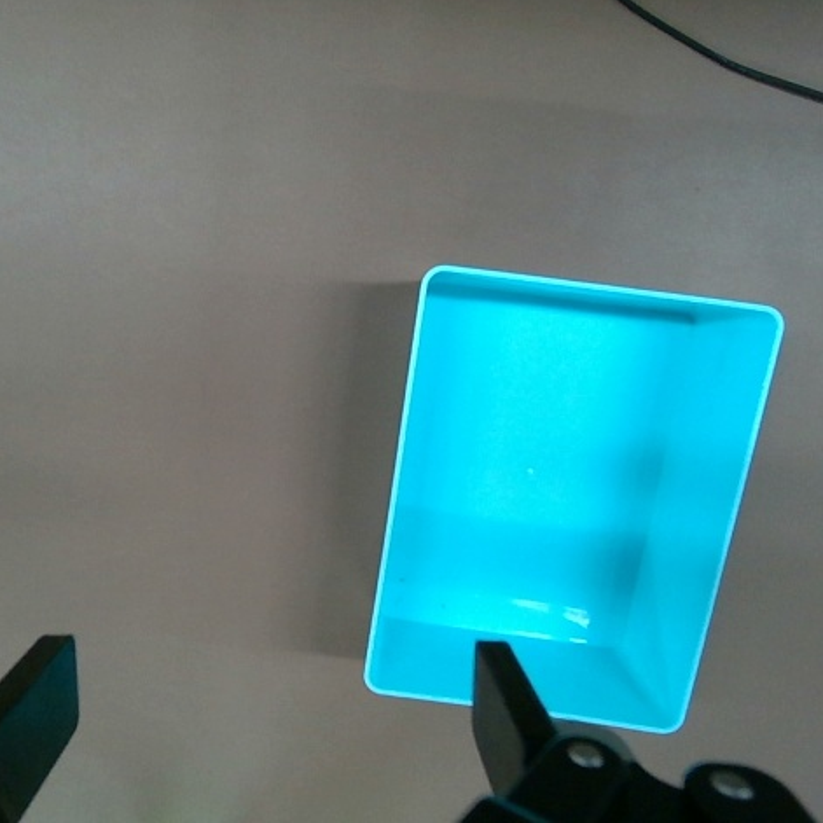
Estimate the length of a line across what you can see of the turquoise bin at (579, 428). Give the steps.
Physical size ≈ 24.0 cm
Edge pixels: (395, 473), (732, 523)
Size in the image = √((732 − 395)² + (523 − 473)²) = 341 px
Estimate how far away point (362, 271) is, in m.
0.529
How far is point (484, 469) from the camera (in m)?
0.547
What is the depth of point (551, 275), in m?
0.522
